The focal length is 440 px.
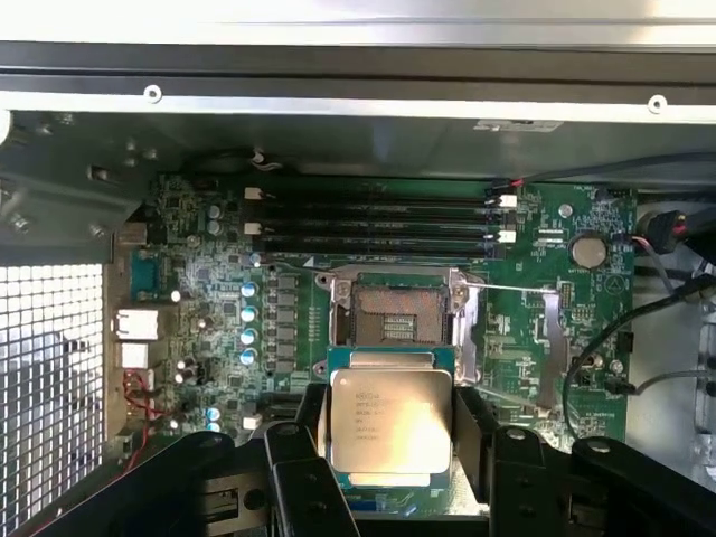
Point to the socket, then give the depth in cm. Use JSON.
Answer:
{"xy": [398, 314], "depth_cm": 27.0}

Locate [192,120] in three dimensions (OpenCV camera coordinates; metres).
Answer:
(-0.066, -0.061, 0.175)

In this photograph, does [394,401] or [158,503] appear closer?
[158,503]

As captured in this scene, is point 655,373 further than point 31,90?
Yes

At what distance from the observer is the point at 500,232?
257 millimetres

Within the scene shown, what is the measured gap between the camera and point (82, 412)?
0.22 m

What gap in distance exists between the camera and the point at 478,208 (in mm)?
269

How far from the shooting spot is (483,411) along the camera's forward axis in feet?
0.41

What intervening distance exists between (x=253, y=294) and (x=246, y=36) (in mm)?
177

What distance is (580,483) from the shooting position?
0.09m

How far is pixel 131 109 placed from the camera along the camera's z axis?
12.3 centimetres

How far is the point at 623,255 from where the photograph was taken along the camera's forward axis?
0.27 meters

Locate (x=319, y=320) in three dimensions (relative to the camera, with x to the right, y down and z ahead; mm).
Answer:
(-24, 29, 277)

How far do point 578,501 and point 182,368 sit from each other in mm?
237

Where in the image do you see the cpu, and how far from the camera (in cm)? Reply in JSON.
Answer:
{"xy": [389, 423], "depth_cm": 13.9}

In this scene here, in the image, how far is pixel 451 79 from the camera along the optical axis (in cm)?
12.0

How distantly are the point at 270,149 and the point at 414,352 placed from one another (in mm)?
138

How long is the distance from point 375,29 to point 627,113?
0.237 feet

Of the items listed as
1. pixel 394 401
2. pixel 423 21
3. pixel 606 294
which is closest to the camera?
pixel 423 21
